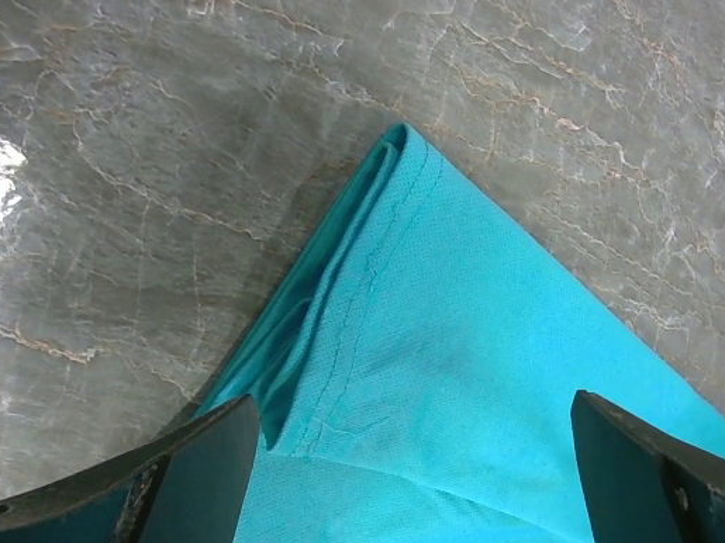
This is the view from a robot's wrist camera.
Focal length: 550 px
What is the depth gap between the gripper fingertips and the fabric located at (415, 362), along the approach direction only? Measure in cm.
It's 5 cm.
